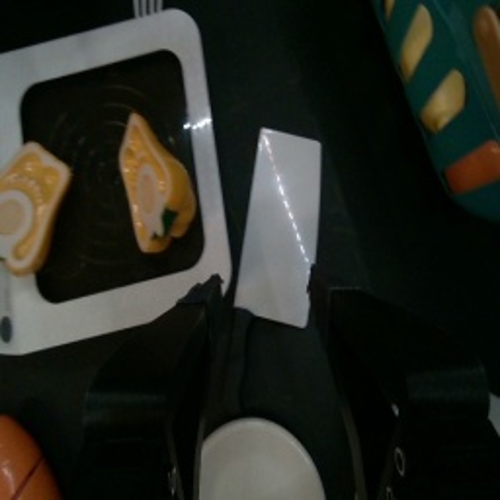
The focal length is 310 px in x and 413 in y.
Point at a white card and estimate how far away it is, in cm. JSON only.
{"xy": [284, 225], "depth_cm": 20.8}
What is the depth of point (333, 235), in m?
0.210
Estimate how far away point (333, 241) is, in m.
0.210
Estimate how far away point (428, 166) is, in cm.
21.5
